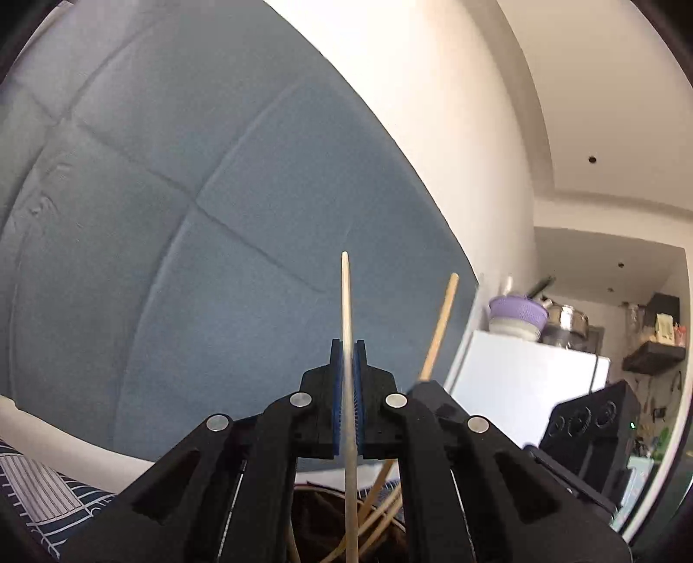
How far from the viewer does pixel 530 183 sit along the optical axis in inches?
62.31

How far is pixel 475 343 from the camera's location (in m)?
0.807

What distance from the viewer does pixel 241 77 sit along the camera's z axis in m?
0.229

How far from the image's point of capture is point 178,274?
22.7cm

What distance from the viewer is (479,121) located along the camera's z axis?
28.94 inches

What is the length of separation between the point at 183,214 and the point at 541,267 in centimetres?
289.7

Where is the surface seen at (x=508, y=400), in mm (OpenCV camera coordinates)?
(499, 363, 649)

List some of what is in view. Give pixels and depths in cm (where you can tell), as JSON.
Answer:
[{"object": "white fridge", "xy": [529, 377], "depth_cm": 64.0}, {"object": "blue-grey padded panel", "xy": [195, 217], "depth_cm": 23.3}, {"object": "pale wooden chopstick", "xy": [345, 299]}]

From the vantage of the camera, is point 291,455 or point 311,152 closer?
point 291,455

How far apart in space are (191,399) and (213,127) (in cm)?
30.0

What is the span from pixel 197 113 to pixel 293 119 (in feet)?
0.411

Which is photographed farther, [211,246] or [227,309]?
[227,309]

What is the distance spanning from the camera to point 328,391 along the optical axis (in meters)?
0.089

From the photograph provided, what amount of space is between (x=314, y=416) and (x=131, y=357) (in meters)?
0.239

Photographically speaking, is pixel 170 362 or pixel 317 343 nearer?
pixel 170 362

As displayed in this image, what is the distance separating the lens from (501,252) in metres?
0.998

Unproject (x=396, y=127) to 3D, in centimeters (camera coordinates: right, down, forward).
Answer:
(9.4, -28.5, 42.9)

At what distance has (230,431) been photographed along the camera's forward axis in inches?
2.50
